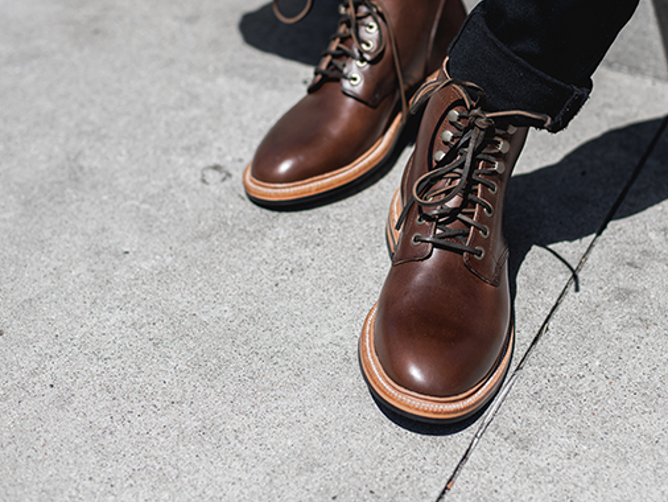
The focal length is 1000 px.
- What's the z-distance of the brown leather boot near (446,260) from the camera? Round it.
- About 29 inches from the camera.
